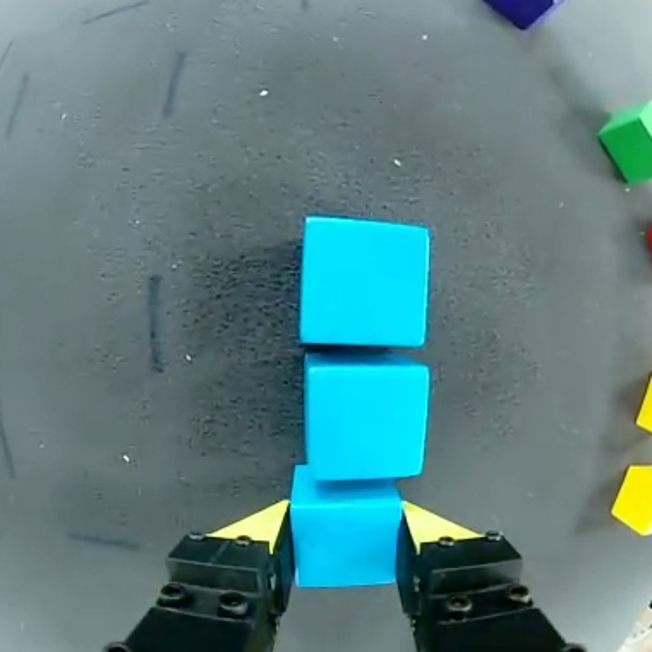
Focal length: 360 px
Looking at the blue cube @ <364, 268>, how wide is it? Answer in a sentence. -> The width of the blue cube @ <364, 268> is 2.9 cm.
